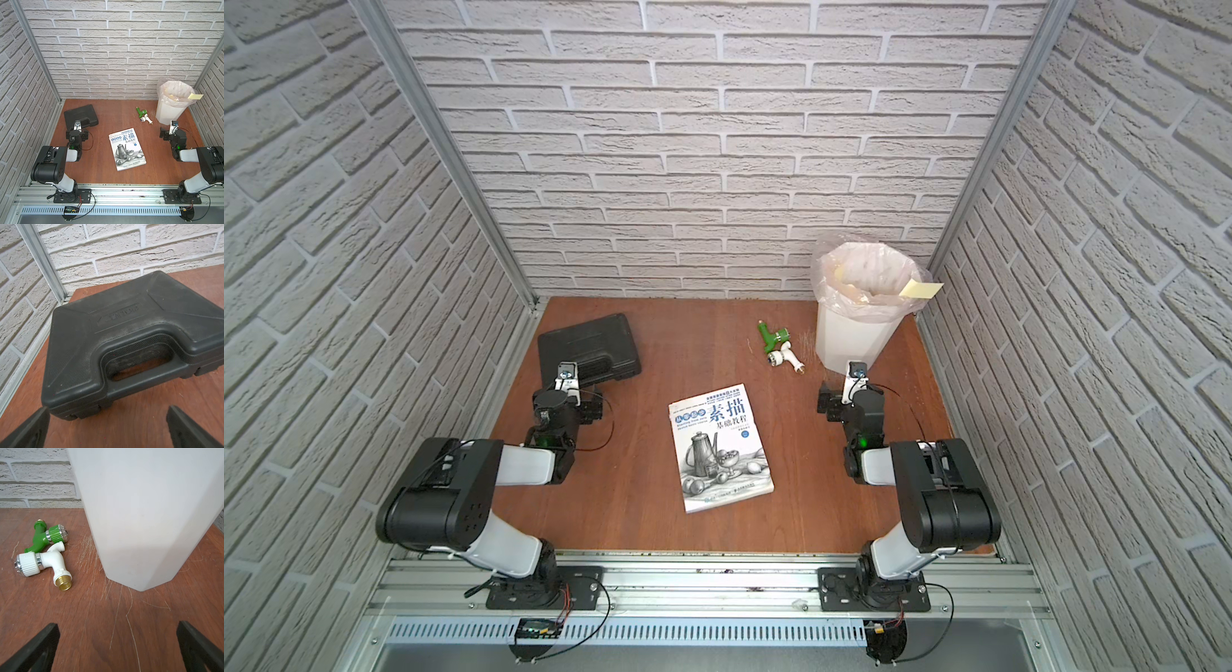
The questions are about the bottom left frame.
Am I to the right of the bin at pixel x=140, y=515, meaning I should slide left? no
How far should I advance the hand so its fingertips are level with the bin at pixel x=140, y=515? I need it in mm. Approximately 52 mm.
